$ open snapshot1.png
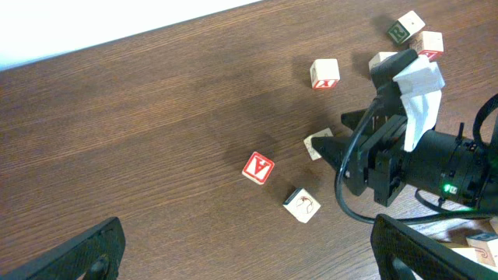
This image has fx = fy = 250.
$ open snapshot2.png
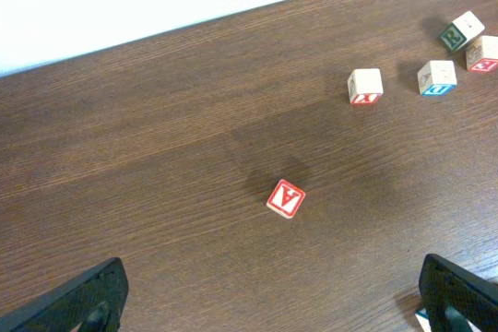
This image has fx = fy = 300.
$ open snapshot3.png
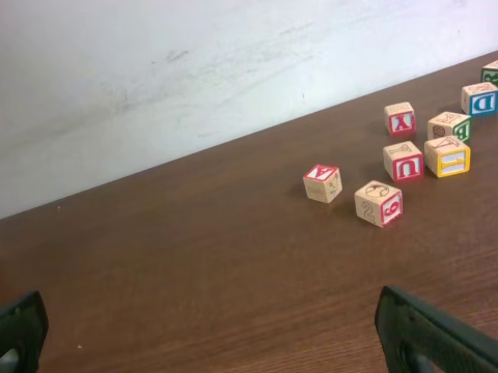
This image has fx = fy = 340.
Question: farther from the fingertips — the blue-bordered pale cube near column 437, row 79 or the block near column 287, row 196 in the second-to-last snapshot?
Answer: the blue-bordered pale cube

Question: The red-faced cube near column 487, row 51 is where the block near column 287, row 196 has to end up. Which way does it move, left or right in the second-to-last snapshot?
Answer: right

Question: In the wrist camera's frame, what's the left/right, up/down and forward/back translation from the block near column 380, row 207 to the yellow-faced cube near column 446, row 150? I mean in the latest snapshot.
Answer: right 3.3 inches; up 2.2 inches; forward 1.1 inches

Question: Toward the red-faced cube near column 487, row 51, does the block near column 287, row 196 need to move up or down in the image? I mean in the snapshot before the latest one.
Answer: up

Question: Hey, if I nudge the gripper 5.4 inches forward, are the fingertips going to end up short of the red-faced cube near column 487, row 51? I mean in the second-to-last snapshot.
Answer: yes

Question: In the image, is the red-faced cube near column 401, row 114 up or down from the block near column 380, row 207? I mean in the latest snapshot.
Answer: up

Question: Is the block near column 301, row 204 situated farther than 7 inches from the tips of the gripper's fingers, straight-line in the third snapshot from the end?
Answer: yes

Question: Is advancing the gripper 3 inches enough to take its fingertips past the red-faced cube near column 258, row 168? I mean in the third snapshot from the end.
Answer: no

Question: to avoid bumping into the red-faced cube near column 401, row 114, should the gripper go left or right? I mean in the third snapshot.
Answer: left

